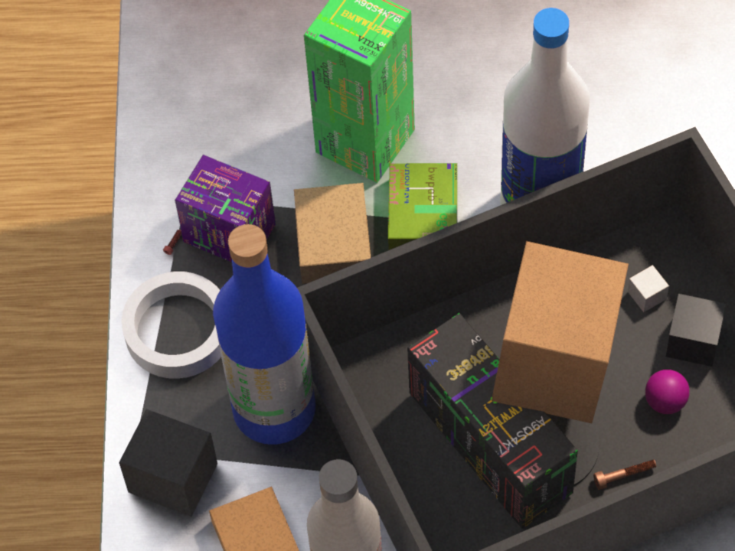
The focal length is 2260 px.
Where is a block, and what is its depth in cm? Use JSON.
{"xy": [695, 330], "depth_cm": 203.5}
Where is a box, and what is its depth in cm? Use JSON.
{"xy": [420, 200], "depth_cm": 213.3}
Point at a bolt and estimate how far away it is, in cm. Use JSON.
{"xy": [172, 242], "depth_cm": 214.5}
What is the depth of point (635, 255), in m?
2.125
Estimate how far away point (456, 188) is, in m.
2.138
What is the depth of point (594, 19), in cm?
226.4
